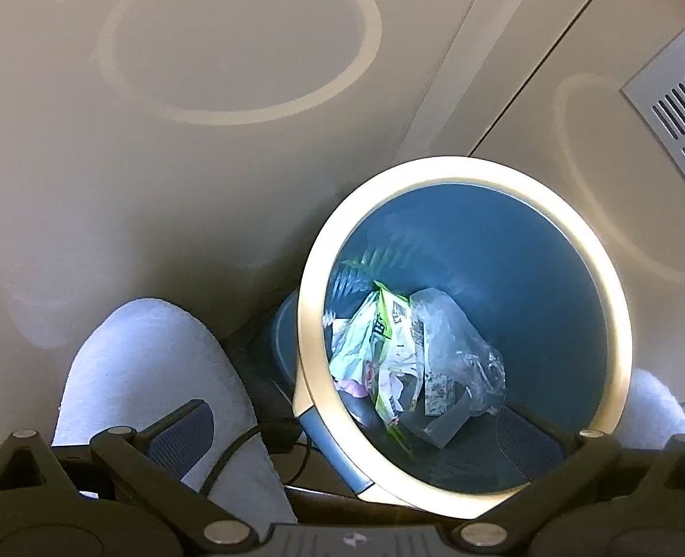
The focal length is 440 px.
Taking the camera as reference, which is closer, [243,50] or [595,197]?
[243,50]

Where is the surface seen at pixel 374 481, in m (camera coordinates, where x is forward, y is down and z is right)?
(0.229, 0.115, 0.018)

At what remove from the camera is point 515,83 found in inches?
12.80

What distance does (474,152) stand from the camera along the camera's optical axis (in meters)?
0.414

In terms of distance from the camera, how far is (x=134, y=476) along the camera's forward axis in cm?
7.1

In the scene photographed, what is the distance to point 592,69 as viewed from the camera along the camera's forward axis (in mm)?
259

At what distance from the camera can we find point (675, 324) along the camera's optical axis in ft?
0.966

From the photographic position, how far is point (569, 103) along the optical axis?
29.5cm

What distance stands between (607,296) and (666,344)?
90 mm

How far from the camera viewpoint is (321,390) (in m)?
0.243

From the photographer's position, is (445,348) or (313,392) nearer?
(313,392)

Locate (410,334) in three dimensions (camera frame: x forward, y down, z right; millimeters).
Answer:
(443, 57, 70)

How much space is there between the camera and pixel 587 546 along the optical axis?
0.048 m

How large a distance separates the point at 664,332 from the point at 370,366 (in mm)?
285

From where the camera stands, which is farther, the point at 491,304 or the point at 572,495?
the point at 491,304

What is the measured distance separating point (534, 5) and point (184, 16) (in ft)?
0.850

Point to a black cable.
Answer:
[224,456]

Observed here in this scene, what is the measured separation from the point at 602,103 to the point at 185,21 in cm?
28.7
